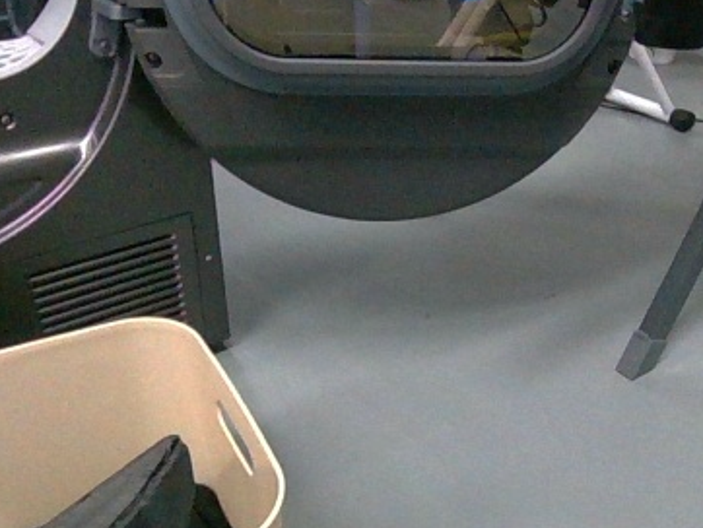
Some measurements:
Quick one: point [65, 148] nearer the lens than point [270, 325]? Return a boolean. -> True
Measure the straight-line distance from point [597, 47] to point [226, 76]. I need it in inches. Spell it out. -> Fifteen inches
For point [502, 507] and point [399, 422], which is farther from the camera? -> Point [399, 422]
